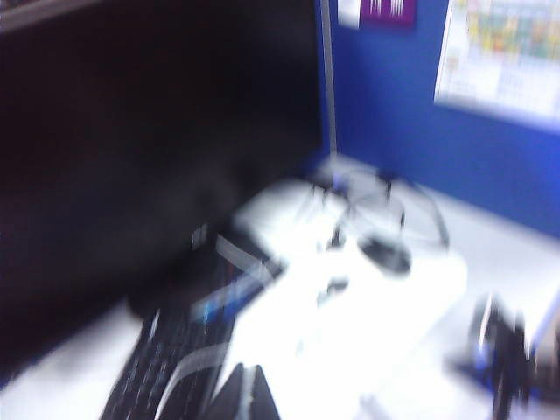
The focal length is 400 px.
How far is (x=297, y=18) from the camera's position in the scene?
59.1 cm

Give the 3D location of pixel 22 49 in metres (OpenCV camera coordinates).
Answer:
(-0.243, -0.148, 0.364)

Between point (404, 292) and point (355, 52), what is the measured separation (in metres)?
0.522

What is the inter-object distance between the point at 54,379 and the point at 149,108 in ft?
1.534

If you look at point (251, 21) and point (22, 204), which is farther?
point (251, 21)

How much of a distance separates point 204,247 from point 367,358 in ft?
1.101

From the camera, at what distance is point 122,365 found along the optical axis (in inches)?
25.13

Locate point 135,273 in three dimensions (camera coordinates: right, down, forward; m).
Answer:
(-0.220, 0.090, 0.576)

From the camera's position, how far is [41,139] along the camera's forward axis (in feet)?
1.344

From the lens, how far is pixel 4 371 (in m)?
0.492

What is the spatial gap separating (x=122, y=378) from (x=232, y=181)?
1.100 feet

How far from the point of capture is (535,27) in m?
0.603

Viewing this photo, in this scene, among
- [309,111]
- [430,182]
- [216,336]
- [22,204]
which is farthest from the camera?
[430,182]

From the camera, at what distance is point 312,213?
85.8 centimetres

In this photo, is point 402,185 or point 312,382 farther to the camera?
point 402,185

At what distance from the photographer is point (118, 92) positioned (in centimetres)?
44.6

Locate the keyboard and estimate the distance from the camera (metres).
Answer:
[153,367], 0.592 metres

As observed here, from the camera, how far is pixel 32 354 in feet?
1.676
